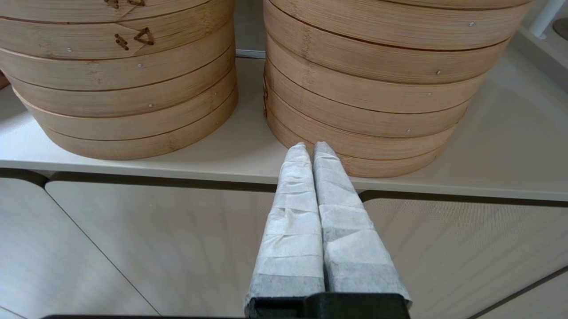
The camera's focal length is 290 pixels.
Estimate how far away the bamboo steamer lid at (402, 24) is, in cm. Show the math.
Real span ≈ 15.9 cm
Edge pixels: (305, 22), (516, 27)
Span in the image = √((516 - 305)² + (27 - 22)²) = 211 px
Distance = focal length · real span / span in the image = 290 · 15.9 / 211 = 21.9 cm
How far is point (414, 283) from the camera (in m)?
0.51
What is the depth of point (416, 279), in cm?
49.3
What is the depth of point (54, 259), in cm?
47.7
